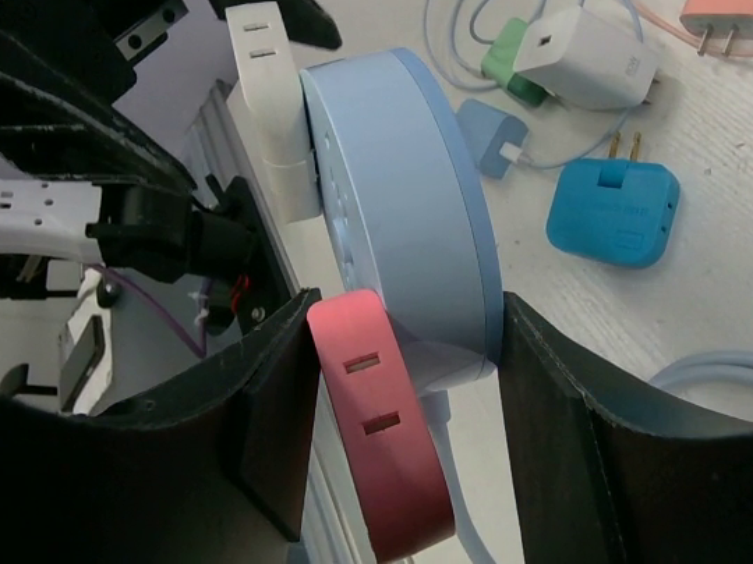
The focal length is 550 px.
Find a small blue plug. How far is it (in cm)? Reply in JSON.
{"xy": [614, 209], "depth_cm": 29.1}
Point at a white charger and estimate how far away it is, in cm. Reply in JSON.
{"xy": [591, 63], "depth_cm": 27.5}
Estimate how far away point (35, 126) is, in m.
0.191
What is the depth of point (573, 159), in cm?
31.7
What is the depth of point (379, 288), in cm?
11.7
